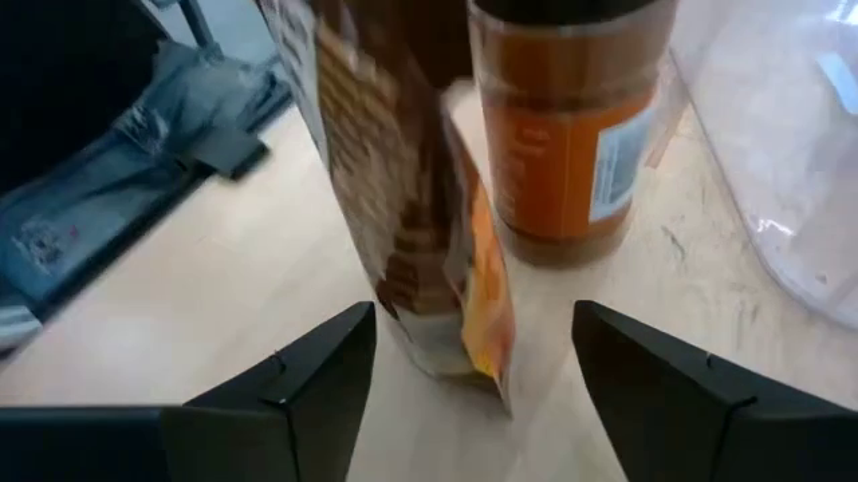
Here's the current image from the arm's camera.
Quick one: depth of the spice jar? Answer: 8.7 centimeters or so.
To get the spice jar straight ahead of the gripper, up or down in its camera view? Answer: Go up.
Does reaching the spice jar mean moving the hand left or right? Answer: Confirmed: right.
